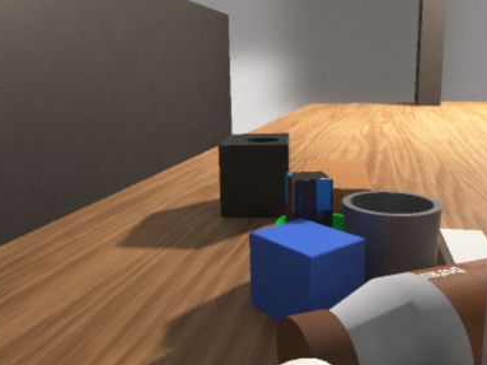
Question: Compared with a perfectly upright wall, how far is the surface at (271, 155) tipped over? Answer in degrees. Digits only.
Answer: 0

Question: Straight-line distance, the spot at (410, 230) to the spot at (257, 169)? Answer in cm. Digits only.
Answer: 15.0

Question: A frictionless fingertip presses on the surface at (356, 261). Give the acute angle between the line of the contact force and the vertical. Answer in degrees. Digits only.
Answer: 90

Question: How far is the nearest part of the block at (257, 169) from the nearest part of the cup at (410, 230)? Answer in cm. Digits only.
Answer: 9.1

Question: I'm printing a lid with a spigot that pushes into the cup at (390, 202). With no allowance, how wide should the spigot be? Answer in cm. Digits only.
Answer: 4.1

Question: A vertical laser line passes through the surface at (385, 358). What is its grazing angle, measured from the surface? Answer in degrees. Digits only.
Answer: 26

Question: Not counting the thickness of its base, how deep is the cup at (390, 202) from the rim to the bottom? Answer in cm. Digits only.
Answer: 3.3

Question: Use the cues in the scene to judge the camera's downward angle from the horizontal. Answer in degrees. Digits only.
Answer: 13

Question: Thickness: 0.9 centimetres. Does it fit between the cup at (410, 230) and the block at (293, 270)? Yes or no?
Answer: Yes.

